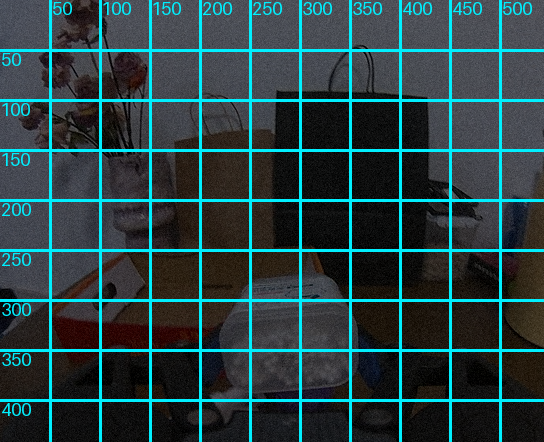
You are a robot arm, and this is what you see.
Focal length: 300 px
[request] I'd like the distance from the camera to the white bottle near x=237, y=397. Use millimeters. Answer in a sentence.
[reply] The white bottle near x=237, y=397 has a depth from the camera of 224mm.
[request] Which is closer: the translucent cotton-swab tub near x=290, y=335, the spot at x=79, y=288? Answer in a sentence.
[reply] Checking the translucent cotton-swab tub near x=290, y=335 against the spot at x=79, y=288, the one with less depth is the translucent cotton-swab tub near x=290, y=335.
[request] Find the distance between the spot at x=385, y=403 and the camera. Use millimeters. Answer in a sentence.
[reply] The estimated depth of the spot at x=385, y=403 from the camera is 55mm.
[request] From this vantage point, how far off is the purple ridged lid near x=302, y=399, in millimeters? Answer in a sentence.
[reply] The distance between the lens and the purple ridged lid near x=302, y=399 is 223mm.
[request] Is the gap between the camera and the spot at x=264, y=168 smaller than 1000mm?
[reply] yes
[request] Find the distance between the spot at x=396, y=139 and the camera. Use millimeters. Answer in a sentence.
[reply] From where the picture was taken, the spot at x=396, y=139 is about 439mm away.
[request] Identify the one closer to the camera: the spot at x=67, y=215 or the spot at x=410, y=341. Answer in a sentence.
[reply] Of the spot at x=67, y=215 and the spot at x=410, y=341, the lower depth value goes to the spot at x=410, y=341.
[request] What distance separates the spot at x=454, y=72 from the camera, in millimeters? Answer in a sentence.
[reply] From the viewpoint of this photo, the spot at x=454, y=72 is 484mm away.
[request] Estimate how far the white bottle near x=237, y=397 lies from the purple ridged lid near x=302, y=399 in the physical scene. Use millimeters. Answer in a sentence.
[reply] distance from the purple ridged lid near x=302, y=399 to the white bottle near x=237, y=397 is roughly 58mm
